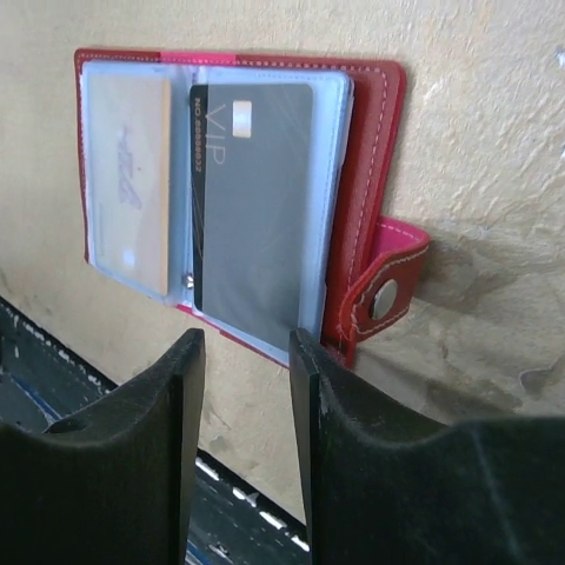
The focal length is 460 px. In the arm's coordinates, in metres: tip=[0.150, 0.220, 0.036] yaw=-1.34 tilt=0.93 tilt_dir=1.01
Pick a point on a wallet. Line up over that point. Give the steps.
Wallet: at (233, 170)
Going straight down, the gripper lands at: (278, 325)
Error right in the image: about -0.018 m
Error up in the image: about 0.051 m
Image right, in the arm's axes = (cos(yaw), sin(yaw)) = (cos(-1.34), sin(-1.34)) = (0.229, -0.973)
Image up, in the arm's axes = (-sin(yaw), cos(yaw)) = (0.973, 0.229)
Move = error right * image right + error up * image up = -0.018 * (0.229, -0.973) + 0.051 * (0.973, 0.229) = (0.046, 0.029) m
New position = tip + move = (0.150, 0.220) + (0.046, 0.029) = (0.196, 0.249) m
Length of the move = sqrt(0.046^2 + 0.029^2) = 0.054 m
Lined up to begin with (within 0.02 m)? 0.054 >= 0.02, so no
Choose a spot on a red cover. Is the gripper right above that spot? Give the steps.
Red cover: at (364, 238)
Going straight down, the gripper lands at: (278, 325)
Error right in the image: about 0.028 m
Error up in the image: about 0.033 m
Image right, in the arm's axes = (cos(yaw), sin(yaw)) = (cos(-1.34), sin(-1.34)) = (0.229, -0.973)
Image up, in the arm's axes = (-sin(yaw), cos(yaw)) = (0.973, 0.229)
Move = error right * image right + error up * image up = 0.028 * (0.229, -0.973) + 0.033 * (0.973, 0.229) = (0.039, -0.020) m
New position = tip + move = (0.150, 0.220) + (0.039, -0.020) = (0.189, 0.200) m
Length of the move = sqrt(0.039^2 + (-0.020)^2) = 0.044 m
Lined up (within 0.02 m)? 0.044 >= 0.02, so no
